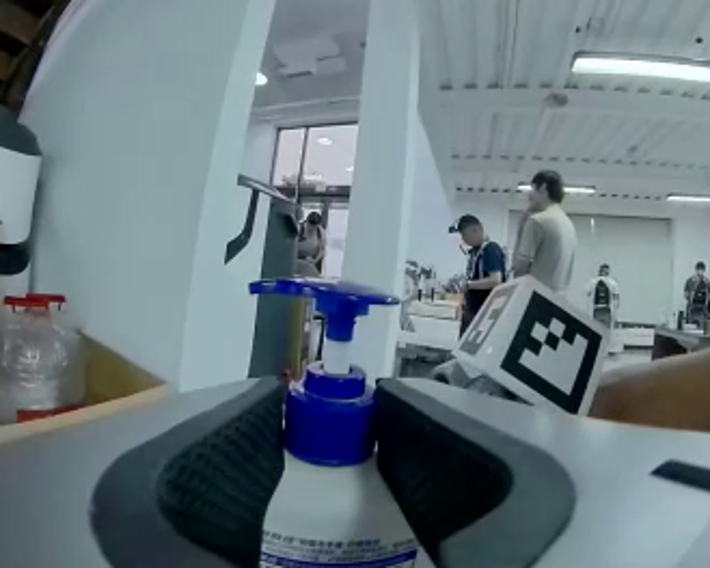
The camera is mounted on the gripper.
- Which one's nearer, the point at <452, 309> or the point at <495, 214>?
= point at <452, 309>
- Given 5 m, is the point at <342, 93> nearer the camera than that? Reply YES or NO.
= YES.
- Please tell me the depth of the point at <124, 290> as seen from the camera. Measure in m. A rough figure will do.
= 0.7
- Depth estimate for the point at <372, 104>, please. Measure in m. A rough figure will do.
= 1.4
